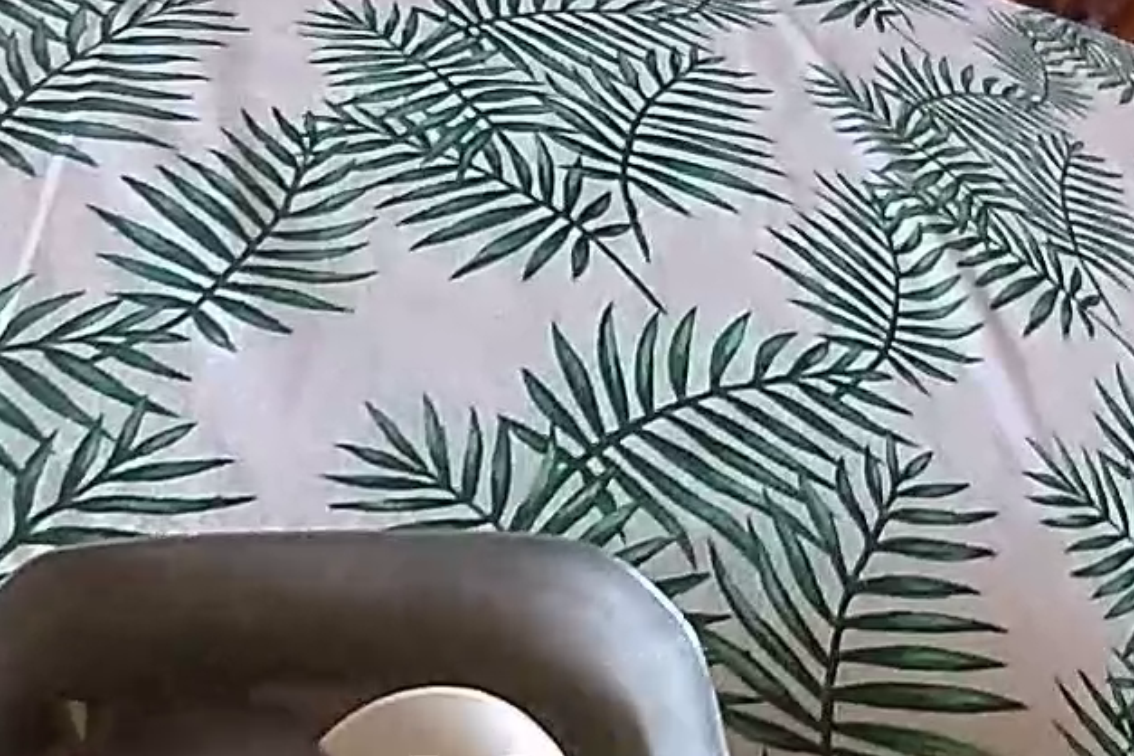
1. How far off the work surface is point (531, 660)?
3.1 cm
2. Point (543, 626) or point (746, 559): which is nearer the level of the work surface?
point (746, 559)
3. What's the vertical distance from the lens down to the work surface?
20.4 cm
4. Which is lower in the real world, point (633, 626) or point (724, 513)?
point (724, 513)
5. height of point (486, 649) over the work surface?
3.2 cm
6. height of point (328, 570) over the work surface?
4.8 cm
